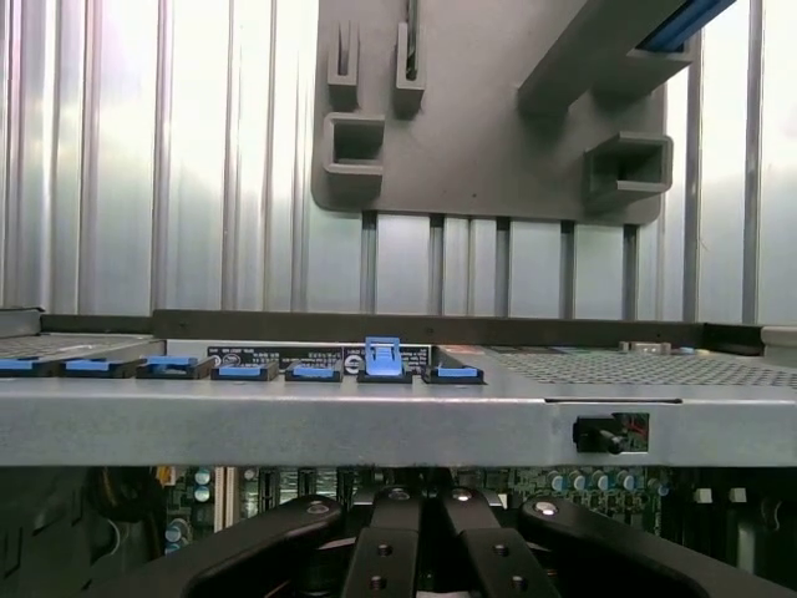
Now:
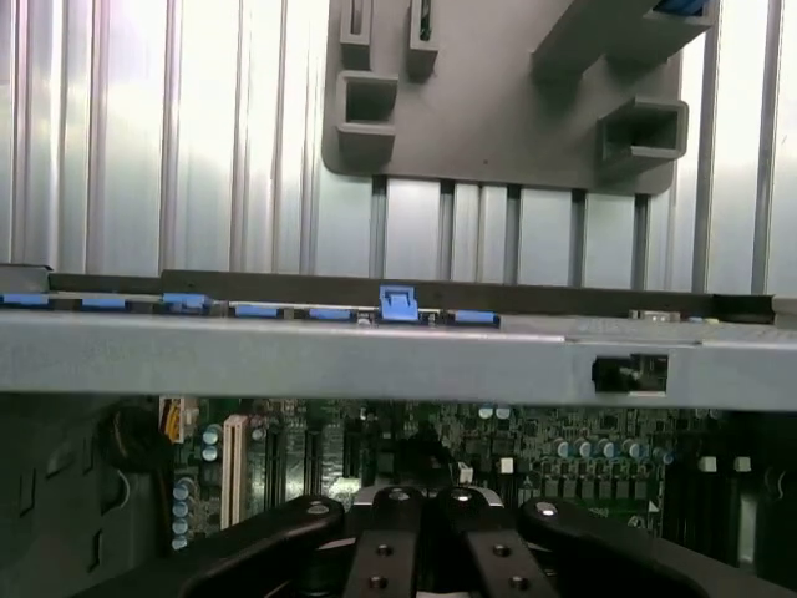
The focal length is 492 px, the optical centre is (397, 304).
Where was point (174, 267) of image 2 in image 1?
[166, 300]
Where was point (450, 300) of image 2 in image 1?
[441, 335]
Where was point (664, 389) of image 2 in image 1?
[646, 448]
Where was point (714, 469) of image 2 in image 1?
[709, 500]
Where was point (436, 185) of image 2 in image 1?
[425, 218]
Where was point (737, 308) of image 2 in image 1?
[728, 338]
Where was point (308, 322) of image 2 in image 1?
[291, 384]
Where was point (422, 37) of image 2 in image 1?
[409, 77]
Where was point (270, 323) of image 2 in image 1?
[253, 388]
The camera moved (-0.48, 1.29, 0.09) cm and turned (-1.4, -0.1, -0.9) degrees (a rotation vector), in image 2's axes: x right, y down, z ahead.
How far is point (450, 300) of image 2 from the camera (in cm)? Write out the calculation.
In image 1: (441, 335)
Lens distortion: small
Corrected for the turn = (441, 335) rotated by (1.4, 0.1, 0.9) degrees = (441, 324)
Parallax in y = 324 − 300 = 24 px
Pixels from centre = 324 − 304 = 20 px
Depth = (focal length × move down − pixels from centre × move ahead) ÷ parallax = (492 × 1.29 − 20 × 0.09) ÷ 24 = (634.68 − 1.8) ÷ 24 = 632.88 ÷ 24 = 26.4 cm
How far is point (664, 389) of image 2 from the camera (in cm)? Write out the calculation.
In image 1: (646, 448)
Lens distortion: small
Corrected for the turn = (646, 448) rotated by (1.4, 0.1, 0.9) degrees = (643, 439)
Parallax in y = 439 − 389 = 50 px
Pixels from centre = 439 − 304 = 135 px
Depth = (focal length × move down − pixels from centre × move ahead) ÷ parallax = (492 × 1.29 − 135 × 0.09) ÷ 50 = (634.68 − 12.15) ÷ 50 = 622.53 ÷ 50 = 12.5 cm
